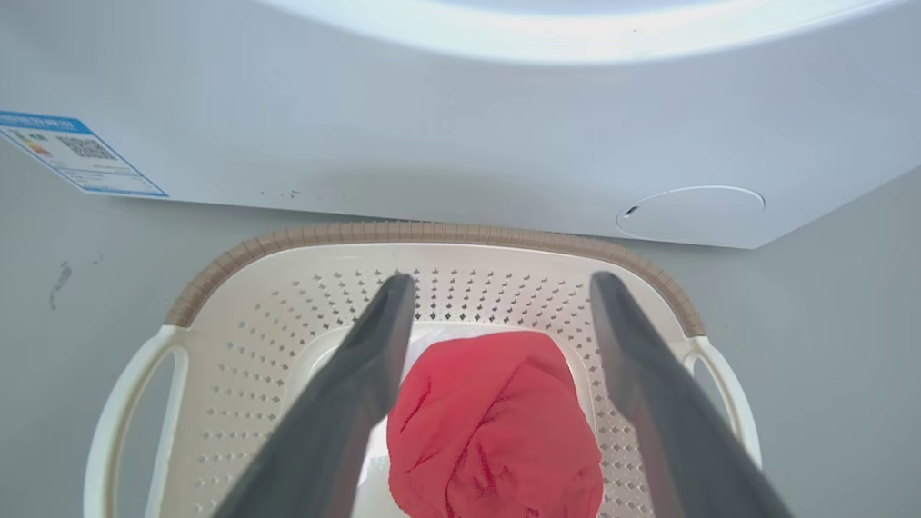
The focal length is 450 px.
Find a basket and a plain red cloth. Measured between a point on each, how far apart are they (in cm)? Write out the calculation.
Basket: pixel (265, 311), depth ≈ 28.9 cm
Plain red cloth: pixel (495, 476), depth ≈ 28.1 cm
Gap across the image ≈ 18.2 cm
Depth gap = 28.9 − 28.1 = 0.8 cm
Distance = √(gap across the image² + depth gap²) = √(18.2² + 0.8²) = 18.2 cm
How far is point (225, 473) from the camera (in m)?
0.27
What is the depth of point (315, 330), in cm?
35.5
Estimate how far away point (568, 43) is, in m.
0.21
